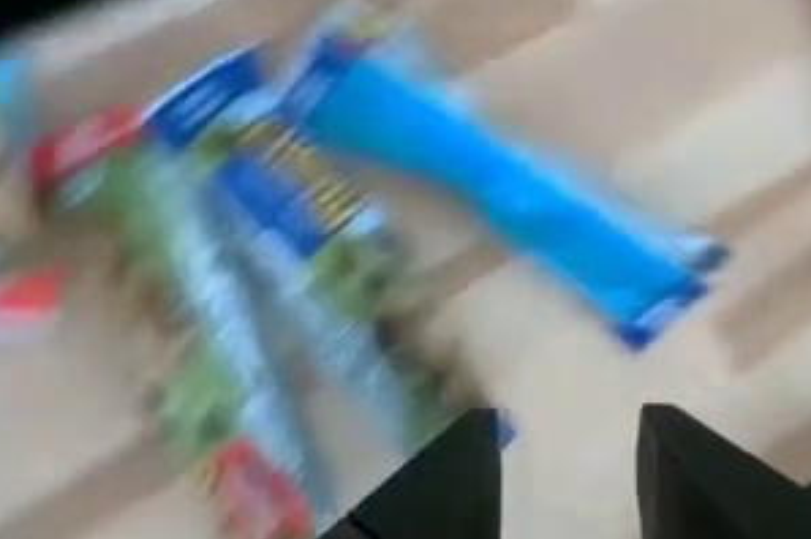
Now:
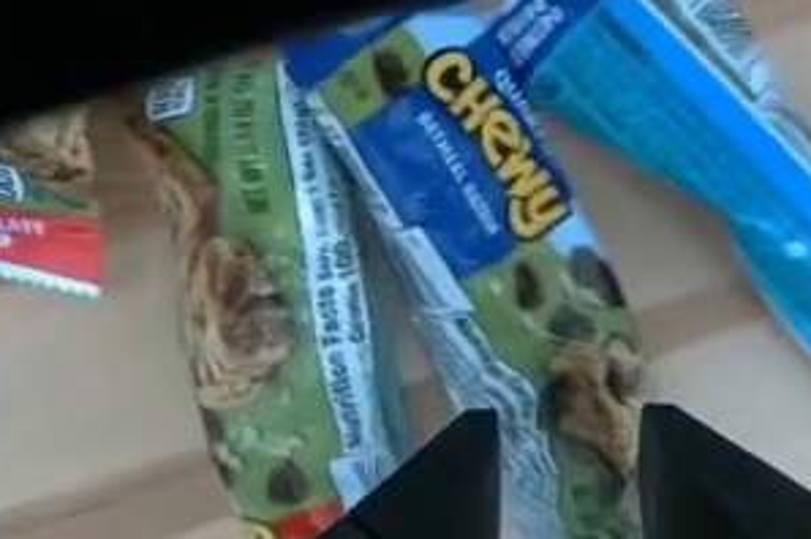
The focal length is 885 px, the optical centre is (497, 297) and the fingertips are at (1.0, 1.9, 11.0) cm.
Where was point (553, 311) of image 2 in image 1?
[365, 275]
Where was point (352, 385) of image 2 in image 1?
[244, 349]
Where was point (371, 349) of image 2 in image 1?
[252, 324]
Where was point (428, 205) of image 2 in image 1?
[266, 221]
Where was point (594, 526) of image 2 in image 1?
[426, 417]
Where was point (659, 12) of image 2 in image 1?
[393, 65]
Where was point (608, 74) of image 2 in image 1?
[367, 112]
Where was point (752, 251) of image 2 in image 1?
[490, 212]
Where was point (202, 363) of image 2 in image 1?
[141, 351]
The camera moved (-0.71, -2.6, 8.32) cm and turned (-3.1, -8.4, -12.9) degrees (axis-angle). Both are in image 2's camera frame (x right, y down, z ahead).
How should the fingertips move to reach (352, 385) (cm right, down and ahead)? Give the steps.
Match in image 1: (244, 349)
Lens distortion: small
Without the rotation = (244, 349) rotated by (3.1, 8.4, 12.9) degrees = (379, 259)
Shift in y = 259 - 385 = -126 px
Pixels from centre = 259 - 297 = -38 px
Depth = (focal length × move down - pixels from centre × move ahead) / shift = (885 × (-2.6) - (-38) × 8.32) / (-126) = (-2301 - (-316.16)) / (-126) = -1984.84 / (-126) = 15.8 cm
Right of the camera = (x - centre x) × depth / focal length = (352 - 497) × 15.8 / 885 = -2.6 cm
Down from the camera = (y - centre y) × depth / focal length = (385 - 297) × 15.8 / 885 = 1.6 cm
From the fingertips = (right, down, depth) - fingertips = (-2.6, 1.6, 15.8) - (1.0, 1.9, 11.0) = (-3.6, -0.3, 4.8) cm
Would closing now pinch that exact spot? no
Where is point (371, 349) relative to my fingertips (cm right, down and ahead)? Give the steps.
Match in image 1: (252, 324)
Lens distortion: small
Without the rotation = (252, 324) rotated by (3.1, 8.4, 12.9) degrees = (391, 237)
Shift in y = 237 - 349 = -112 px
Pixels from centre = 237 - 297 = -60 px
Depth = (focal length × move down - pixels from centre × move ahead) / shift = (885 × (-2.6) - (-60) × 8.32) / (-112) = (-2301 - (-499.2)) / (-112) = -1801.8 / (-112) = 16.1 cm
Right of the camera = (x - centre x) × depth / focal length = (371 - 497) × 16.1 / 885 = -2.3 cm
Down from the camera = (y - centre y) × depth / focal length = (349 - 297) × 16.1 / 885 = 0.9 cm
From the fingertips = (right, down, depth) - fingertips = (-2.3, 0.9, 16.1) - (1.0, 1.9, 11.0) = (-3.3, -1.0, 5.1) cm
Would closing now pinch that exact spot? no
